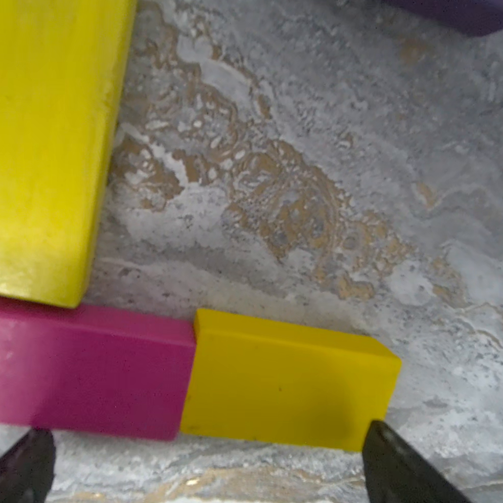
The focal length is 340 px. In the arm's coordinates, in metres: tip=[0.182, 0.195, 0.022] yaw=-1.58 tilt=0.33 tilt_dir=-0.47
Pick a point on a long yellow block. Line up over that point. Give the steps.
Long yellow block: pixel (42, 121)
Where the gripper would land: (215, 438)
Gap right in the image ≈ -0.040 m
Gap up in the image ≈ 0.078 m
Image right, in the arm's axes = (cos(yaw), sin(yaw)) = (cos(-1.58), sin(-1.58)) = (-0.009, -1.000)
Image up, in the arm's axes = (-sin(yaw), cos(yaw)) = (1.000, -0.009)
Move = gap right × image right + gap up × image up = -0.040 × (-0.009, -1.000) + 0.078 × (1.000, -0.009) = (0.078, 0.039) m
New position = tip + move = (0.182, 0.195) + (0.078, 0.039) = (0.260, 0.234) m
Distance to move = √(0.078² + 0.039²) = 0.087 m
Lined up to begin with (within 0.02 m)? 0.087 ≥ 0.02, so no
